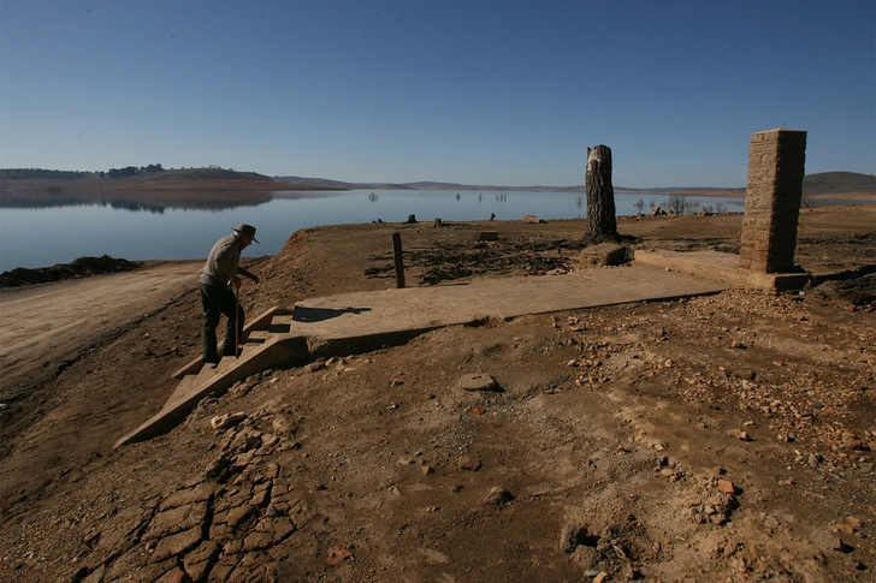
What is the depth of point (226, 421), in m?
4.773
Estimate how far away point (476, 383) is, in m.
4.691
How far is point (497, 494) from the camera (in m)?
3.357
